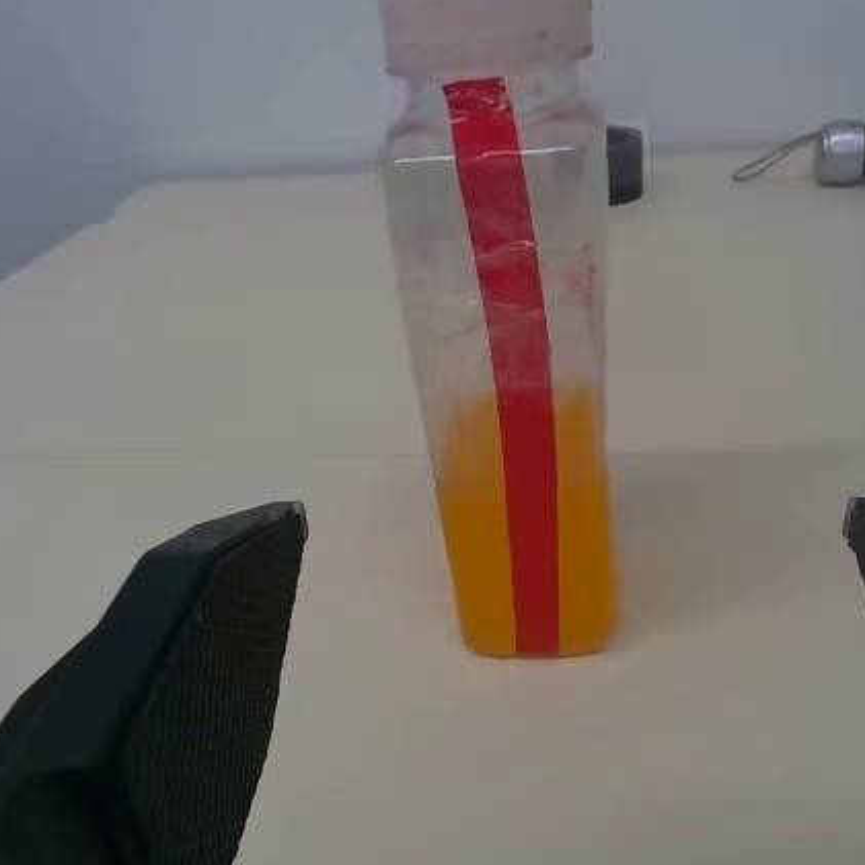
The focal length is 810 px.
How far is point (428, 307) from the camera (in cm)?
16.3
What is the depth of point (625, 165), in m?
0.496
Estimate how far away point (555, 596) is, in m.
0.199
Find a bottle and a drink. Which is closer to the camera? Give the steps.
Bottle: at (500, 311), depth ≈ 16.0 cm
Drink: at (527, 516), depth ≈ 18.5 cm
Depths: 16.0 < 18.5
Answer: bottle
